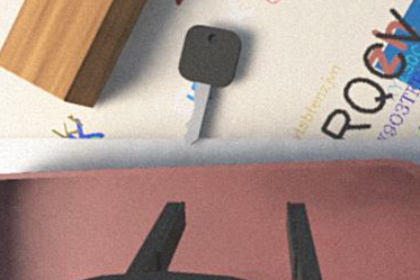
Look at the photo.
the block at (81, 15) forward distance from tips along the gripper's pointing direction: 37 millimeters
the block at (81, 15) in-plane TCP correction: 63 millimeters to the left, then 69 millimeters up
